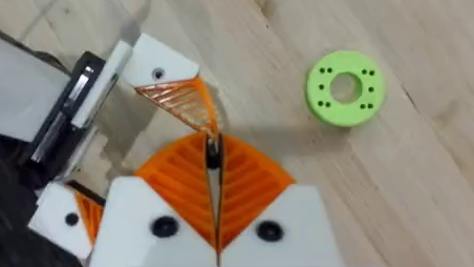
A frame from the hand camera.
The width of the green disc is 3.6 in.
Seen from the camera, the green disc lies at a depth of 17.6 in.
